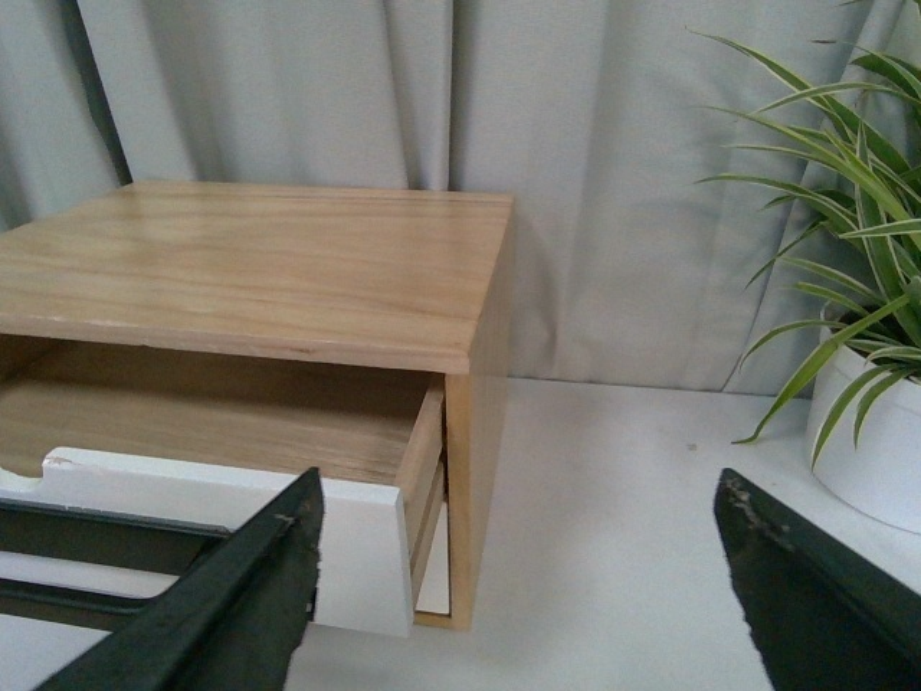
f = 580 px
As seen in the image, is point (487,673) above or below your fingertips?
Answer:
below
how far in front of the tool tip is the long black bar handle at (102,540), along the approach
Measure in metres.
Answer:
0.085
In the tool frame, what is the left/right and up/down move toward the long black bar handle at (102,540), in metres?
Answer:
0.154 to the left, 0.112 down
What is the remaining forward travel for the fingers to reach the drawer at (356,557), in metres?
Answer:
0.073
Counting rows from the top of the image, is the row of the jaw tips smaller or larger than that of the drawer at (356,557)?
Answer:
smaller
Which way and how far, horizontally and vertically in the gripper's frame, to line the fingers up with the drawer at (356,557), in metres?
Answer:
0.048 to the left, 0.107 down
